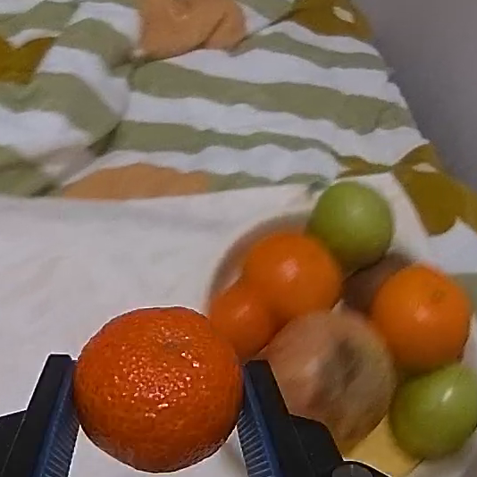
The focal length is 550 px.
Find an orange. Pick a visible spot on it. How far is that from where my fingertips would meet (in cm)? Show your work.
Where the fingertips would meet: pixel (159, 375), depth ≈ 13.1 cm
Orange: pixel (155, 380), depth ≈ 10.1 cm
Ahead = object depth - fingertip depth = 10.1 - 13.1 = -3.0 cm
Right of the fingertips ≈ -0.1 cm
Down from the fingertips ≈ -0.7 cm
Distance = sqrt(ahead^2 + right^2 + down^2) = sqrt((-3.0)^2 + (-0.1)^2 + (-0.7)^2) = 3.1 cm
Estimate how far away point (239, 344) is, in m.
0.271
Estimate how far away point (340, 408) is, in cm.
23.7
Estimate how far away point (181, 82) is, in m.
0.787
